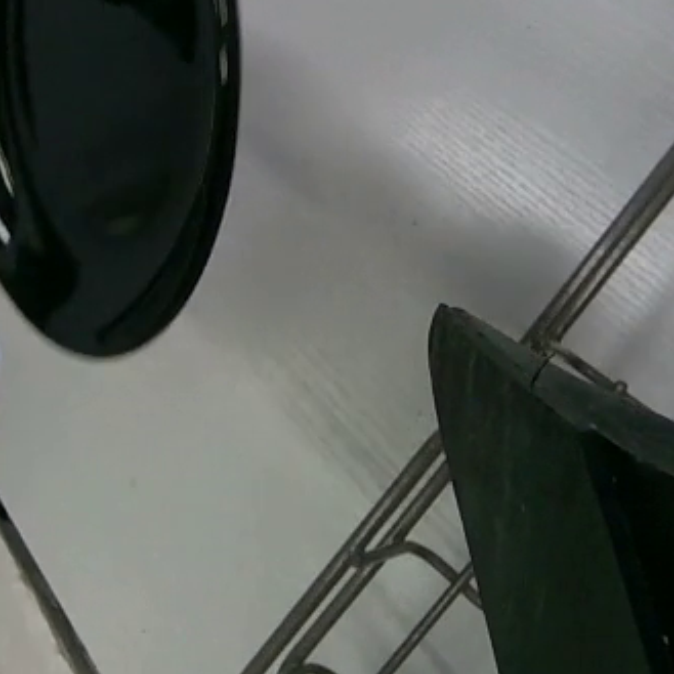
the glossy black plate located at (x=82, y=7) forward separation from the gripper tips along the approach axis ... 8.7 cm
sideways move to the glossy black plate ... left by 3.3 cm
